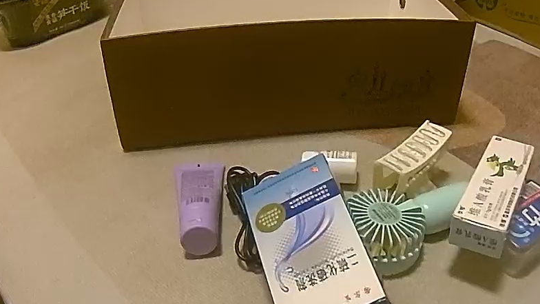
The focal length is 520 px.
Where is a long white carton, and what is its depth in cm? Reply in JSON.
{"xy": [492, 195], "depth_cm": 36.4}
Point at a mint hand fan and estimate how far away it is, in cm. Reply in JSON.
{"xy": [388, 229], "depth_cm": 36.6}
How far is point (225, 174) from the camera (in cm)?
45.4
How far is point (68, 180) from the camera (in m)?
0.44
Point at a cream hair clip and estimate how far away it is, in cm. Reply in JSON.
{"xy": [412, 154], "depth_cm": 41.9}
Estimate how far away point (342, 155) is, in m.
0.43
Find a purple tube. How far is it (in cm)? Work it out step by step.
Pixel: (199, 205)
Opposite edges: (178, 211), (221, 211)
Size in pixels = 221 - 178 = 43 px
Actual size ≈ 3.4 cm
Distance = focal length × actual size / size in pixels = 520 × 3.4 / 43 = 41.1 cm
